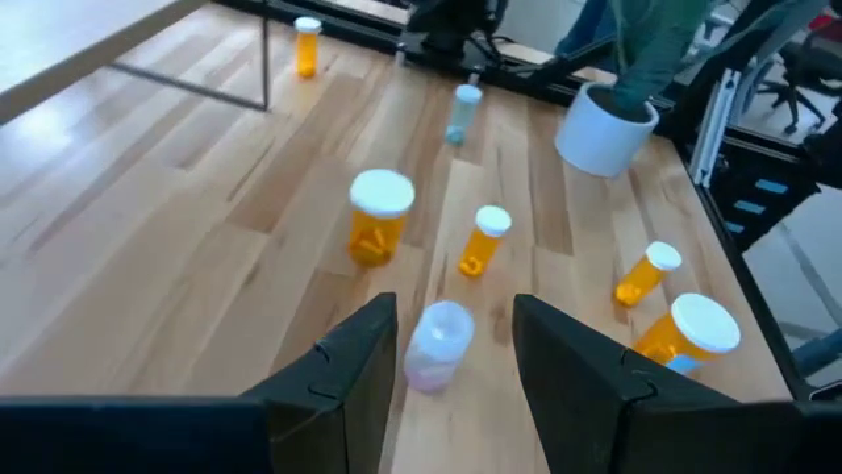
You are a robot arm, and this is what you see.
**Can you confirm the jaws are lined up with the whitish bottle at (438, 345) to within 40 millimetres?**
Nope.

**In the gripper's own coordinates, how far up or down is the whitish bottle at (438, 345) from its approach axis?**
86 millimetres down.

